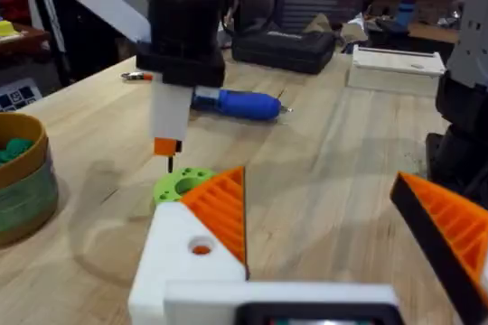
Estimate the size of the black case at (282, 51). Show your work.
Actual size ≈ 24.6 cm
Edge pixels: (232, 49), (331, 53)
Size in pixels = √((331 - 232)² + (53 - 49)²) = 99 px
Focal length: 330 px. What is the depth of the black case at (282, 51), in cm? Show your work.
Depth = focal length × actual size / size in pixels = 330 × 24.6 / 99 = 82.0 cm
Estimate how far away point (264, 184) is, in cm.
44.8
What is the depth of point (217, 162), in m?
0.49
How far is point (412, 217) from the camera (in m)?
0.17
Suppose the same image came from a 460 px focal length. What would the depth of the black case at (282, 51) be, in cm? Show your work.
Depth = focal length × actual size / size in pixels = 460 × 24.6 / 99 = 114.3 cm
